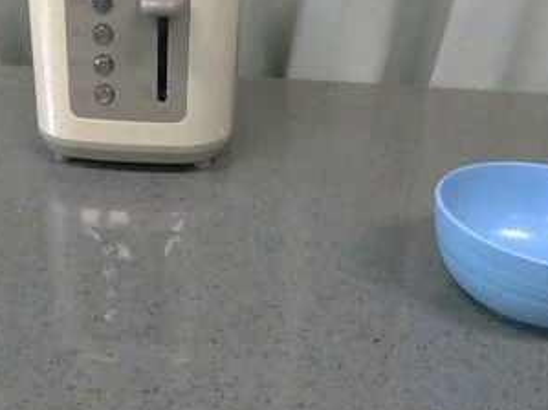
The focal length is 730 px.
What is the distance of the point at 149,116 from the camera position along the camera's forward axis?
20.90 inches

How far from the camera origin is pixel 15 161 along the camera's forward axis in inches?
22.10

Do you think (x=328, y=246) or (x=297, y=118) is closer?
(x=328, y=246)

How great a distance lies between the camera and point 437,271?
459 millimetres

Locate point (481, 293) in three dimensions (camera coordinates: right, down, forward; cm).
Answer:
(10.8, 4.8, 39.5)

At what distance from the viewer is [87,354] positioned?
1.149ft

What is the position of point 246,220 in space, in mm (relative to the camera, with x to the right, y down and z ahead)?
(-19, 11, 500)

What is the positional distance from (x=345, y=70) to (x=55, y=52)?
0.390 m

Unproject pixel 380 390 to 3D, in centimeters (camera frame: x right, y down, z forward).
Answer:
(5.1, 8.9, 34.8)

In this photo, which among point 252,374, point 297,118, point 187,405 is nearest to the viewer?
point 187,405

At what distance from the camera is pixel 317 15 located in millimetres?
798

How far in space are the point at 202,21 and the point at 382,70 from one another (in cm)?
36.4

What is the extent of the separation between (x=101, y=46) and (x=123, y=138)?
0.220 ft

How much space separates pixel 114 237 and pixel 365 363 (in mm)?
187

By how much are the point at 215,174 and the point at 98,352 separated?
24.0cm

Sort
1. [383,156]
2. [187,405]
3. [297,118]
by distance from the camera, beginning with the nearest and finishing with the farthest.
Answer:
[187,405] < [383,156] < [297,118]

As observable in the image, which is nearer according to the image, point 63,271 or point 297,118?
point 63,271

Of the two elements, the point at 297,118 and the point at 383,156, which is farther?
the point at 297,118

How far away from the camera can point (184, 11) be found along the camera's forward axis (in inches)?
19.71

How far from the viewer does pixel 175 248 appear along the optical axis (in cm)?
45.6

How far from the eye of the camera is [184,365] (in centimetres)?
35.0

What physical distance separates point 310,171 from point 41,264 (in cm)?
24.3

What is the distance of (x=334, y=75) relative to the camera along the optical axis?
0.827 m
